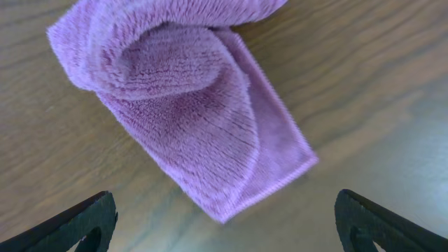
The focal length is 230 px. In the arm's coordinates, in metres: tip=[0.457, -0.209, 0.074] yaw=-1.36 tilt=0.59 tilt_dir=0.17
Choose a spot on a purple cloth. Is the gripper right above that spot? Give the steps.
Purple cloth: at (152, 52)
Going straight down, the gripper lands at: (219, 189)
Error right in the image ~ -0.045 m
Error up in the image ~ 0.088 m
Image right, in the arm's axes = (cos(yaw), sin(yaw)) = (cos(-1.36), sin(-1.36)) = (0.209, -0.978)
Image up, in the arm's axes = (-sin(yaw), cos(yaw)) = (0.978, 0.209)
Move = error right * image right + error up * image up = -0.045 * (0.209, -0.978) + 0.088 * (0.978, 0.209) = (0.077, 0.062) m
Target = tip + move = (0.457, -0.209) + (0.077, 0.062) = (0.534, -0.147) m
Length of the move = sqrt(0.077**2 + 0.062**2) = 0.099 m
Lined up (within 0.02 m)? 0.099 >= 0.02, so no
